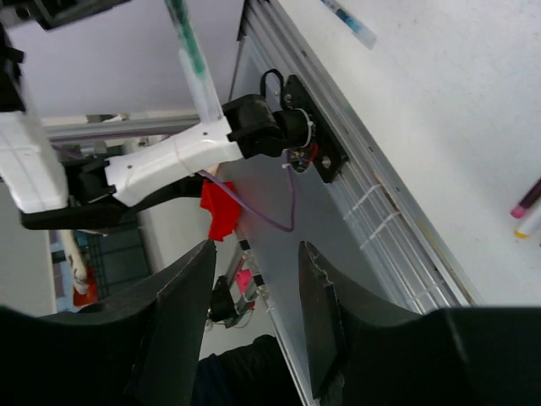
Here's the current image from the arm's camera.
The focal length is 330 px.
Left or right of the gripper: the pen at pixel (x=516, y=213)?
right
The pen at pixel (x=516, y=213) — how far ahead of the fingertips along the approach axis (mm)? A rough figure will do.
105 millimetres
